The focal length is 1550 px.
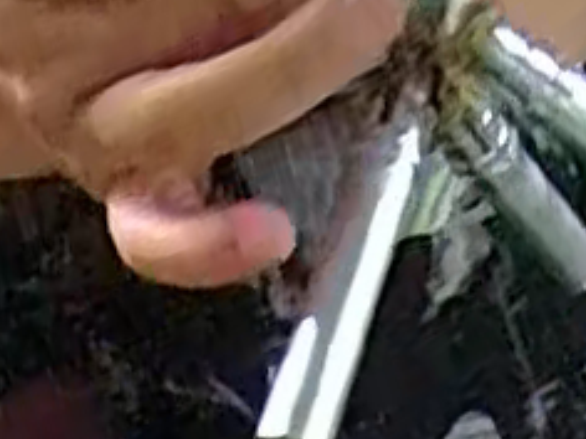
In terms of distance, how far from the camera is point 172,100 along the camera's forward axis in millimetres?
297

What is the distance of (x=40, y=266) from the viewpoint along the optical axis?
2.349 feet

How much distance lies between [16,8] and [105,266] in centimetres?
41.9

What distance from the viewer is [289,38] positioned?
289mm

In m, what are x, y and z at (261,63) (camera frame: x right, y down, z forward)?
(-0.006, -0.029, 0.290)

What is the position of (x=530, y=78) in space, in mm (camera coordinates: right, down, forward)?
(48, -28, 312)

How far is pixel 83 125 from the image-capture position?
1.061ft

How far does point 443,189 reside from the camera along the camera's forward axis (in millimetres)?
397

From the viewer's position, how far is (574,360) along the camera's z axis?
1.783 feet

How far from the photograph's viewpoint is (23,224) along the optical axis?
682 mm

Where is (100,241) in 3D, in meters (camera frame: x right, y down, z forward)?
(-0.088, 0.010, 0.712)

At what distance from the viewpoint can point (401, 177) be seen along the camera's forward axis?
1.025ft

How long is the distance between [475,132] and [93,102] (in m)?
0.08

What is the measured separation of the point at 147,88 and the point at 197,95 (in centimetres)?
1.2

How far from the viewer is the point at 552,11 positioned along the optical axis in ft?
1.88
